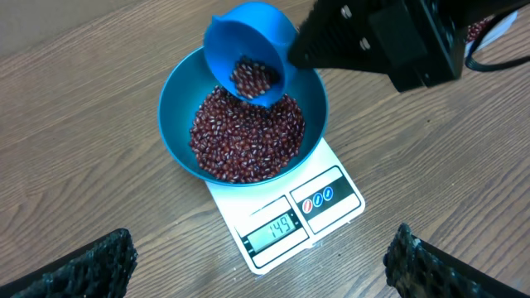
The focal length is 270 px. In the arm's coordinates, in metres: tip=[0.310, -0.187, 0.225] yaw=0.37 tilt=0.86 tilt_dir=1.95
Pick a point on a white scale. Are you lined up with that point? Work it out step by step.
White scale: at (282, 213)
Where the gripper would land if lowered straight down: (266, 256)
Offset right in the picture ≈ 0.018 m
Offset up in the picture ≈ 0.046 m
Picture right, in the arm's axes = (cos(yaw), sin(yaw)) = (cos(0.37), sin(0.37)) = (0.932, 0.362)
Picture up, in the arm's axes = (-sin(yaw), cos(yaw)) = (-0.362, 0.932)
Move = offset right × picture right + offset up × picture up = 0.018 × (0.932, 0.362) + 0.046 × (-0.362, 0.932) = (0.000, 0.049) m
Goal = tip + move = (0.310, -0.187) + (0.000, 0.049) = (0.310, -0.138) m
Distance to move = √(0.000² + 0.049²) = 0.049 m
Lined up (within 0.02 m)? 0.049 ≥ 0.02, so no
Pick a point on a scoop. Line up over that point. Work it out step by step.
Scoop: at (266, 25)
Where the gripper would land if lowered straight down: (266, 256)
Offset right in the picture ≈ -0.002 m
Offset up in the picture ≈ 0.165 m
Picture right, in the arm's axes = (cos(yaw), sin(yaw)) = (cos(0.37), sin(0.37)) = (0.932, 0.362)
Picture up, in the arm's axes = (-sin(yaw), cos(yaw)) = (-0.362, 0.932)
Move = offset right × picture right + offset up × picture up = -0.002 × (0.932, 0.362) + 0.165 × (-0.362, 0.932) = (-0.062, 0.153) m
Goal = tip + move = (0.310, -0.187) + (-0.062, 0.153) = (0.248, -0.034) m
Distance to move = √((-0.062)² + 0.153²) = 0.165 m
Lined up to begin with (within 0.02 m)? 0.165 ≥ 0.02, so no
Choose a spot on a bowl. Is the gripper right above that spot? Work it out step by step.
Bowl: at (192, 82)
Where the gripper would land if lowered straight down: (266, 256)
Offset right in the picture ≈ -0.085 m
Offset up in the picture ≈ 0.181 m
Picture right, in the arm's axes = (cos(yaw), sin(yaw)) = (cos(0.37), sin(0.37)) = (0.932, 0.362)
Picture up, in the arm's axes = (-sin(yaw), cos(yaw)) = (-0.362, 0.932)
Move = offset right × picture right + offset up × picture up = -0.085 × (0.932, 0.362) + 0.181 × (-0.362, 0.932) = (-0.145, 0.138) m
Goal = tip + move = (0.310, -0.187) + (-0.145, 0.138) = (0.165, -0.049) m
Distance to move = √((-0.145)² + 0.138²) = 0.200 m
Lined up (within 0.02 m)? 0.200 ≥ 0.02, so no
